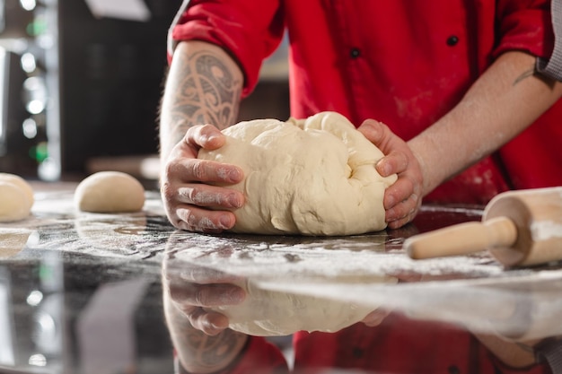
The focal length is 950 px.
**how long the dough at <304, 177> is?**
19.2cm

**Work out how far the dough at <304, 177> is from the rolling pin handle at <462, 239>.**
24.4cm

